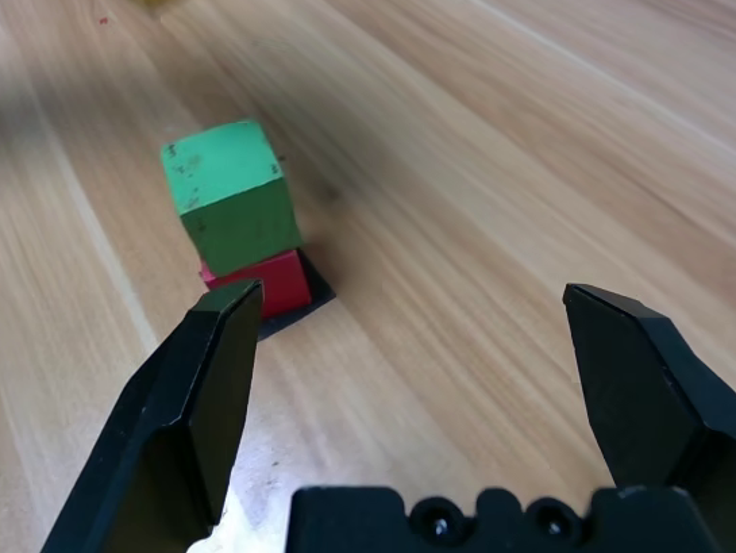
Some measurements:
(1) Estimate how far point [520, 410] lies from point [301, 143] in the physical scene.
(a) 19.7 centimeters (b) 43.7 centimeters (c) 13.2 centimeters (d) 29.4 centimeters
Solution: a
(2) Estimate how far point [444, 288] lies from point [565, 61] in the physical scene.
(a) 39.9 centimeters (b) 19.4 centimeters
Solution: b
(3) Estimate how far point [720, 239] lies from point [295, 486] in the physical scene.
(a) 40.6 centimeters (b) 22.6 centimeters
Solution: b
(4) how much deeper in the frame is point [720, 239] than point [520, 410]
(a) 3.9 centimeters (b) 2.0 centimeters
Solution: a
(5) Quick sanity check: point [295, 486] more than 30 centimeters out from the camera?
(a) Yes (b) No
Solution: b
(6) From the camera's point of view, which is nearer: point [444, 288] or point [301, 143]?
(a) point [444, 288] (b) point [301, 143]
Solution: a
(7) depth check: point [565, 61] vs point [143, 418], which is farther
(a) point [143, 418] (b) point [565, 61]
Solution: b
